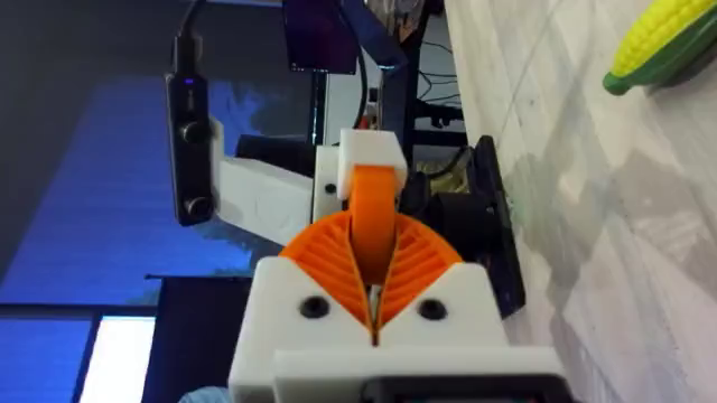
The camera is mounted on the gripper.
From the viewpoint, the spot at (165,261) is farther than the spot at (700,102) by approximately 221 centimetres.
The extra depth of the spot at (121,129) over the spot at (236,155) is 234 centimetres.
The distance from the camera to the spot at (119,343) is 224 centimetres.
